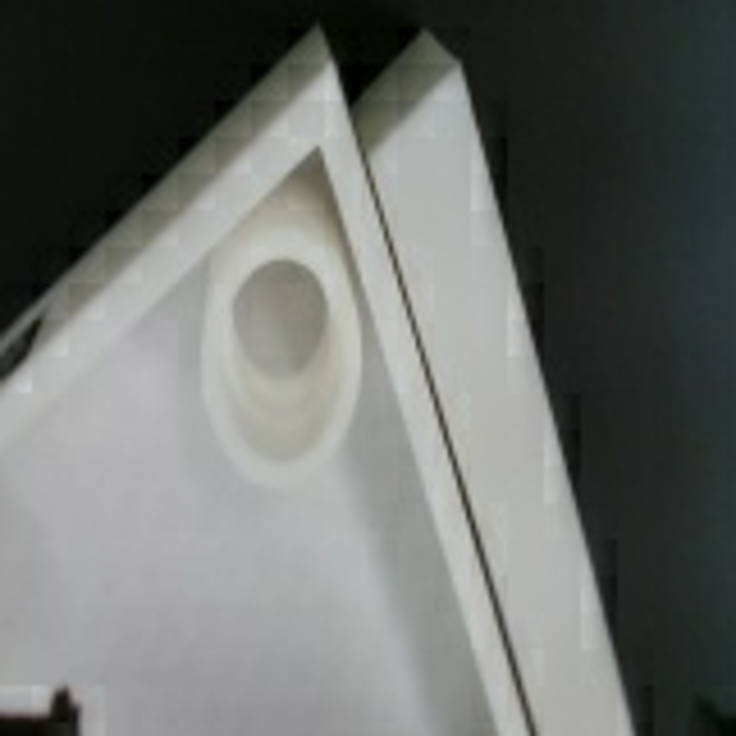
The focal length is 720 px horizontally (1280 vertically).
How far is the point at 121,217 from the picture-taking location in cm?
16.5

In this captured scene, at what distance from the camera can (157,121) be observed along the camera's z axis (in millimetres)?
162

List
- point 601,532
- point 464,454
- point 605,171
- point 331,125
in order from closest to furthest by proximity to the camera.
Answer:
point 331,125 < point 464,454 < point 605,171 < point 601,532

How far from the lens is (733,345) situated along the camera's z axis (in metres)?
0.197

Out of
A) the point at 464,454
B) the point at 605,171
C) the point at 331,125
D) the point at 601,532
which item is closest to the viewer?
the point at 331,125

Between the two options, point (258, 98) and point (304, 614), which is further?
point (304, 614)

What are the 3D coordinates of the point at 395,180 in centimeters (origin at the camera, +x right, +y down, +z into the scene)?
(0.6, -2.1, 14.7)

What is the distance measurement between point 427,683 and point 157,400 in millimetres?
87

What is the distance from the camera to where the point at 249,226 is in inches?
5.69

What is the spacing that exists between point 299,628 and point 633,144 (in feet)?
0.360

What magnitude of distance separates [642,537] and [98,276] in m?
0.149

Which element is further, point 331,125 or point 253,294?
point 253,294

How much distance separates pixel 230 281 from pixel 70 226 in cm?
4.6

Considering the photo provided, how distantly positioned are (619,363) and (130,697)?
5.46 inches

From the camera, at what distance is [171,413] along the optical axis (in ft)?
0.576

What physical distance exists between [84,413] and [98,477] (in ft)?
0.033

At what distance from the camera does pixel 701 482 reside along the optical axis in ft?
0.671

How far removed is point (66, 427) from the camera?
0.564 ft

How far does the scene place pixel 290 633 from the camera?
0.193 m

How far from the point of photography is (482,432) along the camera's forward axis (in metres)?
0.161

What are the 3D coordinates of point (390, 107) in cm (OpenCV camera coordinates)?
(0.5, -3.1, 15.3)

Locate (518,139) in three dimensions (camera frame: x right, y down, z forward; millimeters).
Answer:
(36, -31, 177)
